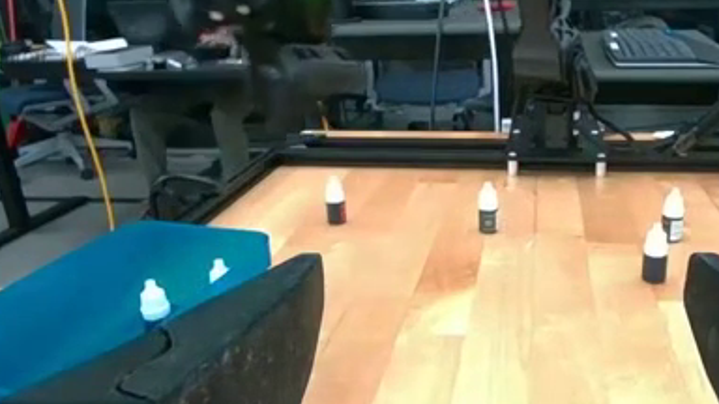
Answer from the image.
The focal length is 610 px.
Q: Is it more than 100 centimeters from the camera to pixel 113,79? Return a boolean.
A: True
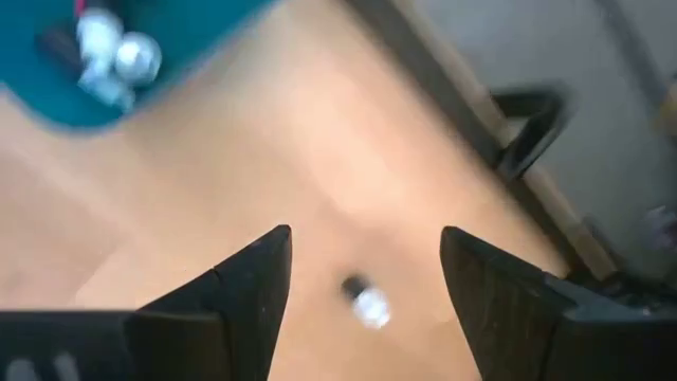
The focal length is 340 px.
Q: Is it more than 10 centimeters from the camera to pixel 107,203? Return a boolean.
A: True
